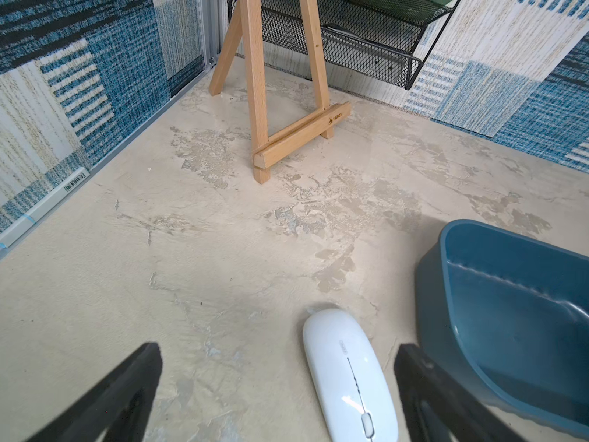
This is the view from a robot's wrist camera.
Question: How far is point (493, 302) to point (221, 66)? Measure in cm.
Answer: 47.3 centimetres.

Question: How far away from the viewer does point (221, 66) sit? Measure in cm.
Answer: 37.5 centimetres.

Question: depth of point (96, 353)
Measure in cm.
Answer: 20.2 centimetres.

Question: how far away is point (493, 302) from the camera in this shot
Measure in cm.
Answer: 30.2 centimetres.

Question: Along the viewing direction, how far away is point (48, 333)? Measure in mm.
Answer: 202 millimetres.

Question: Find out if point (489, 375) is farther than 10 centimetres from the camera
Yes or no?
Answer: Yes.

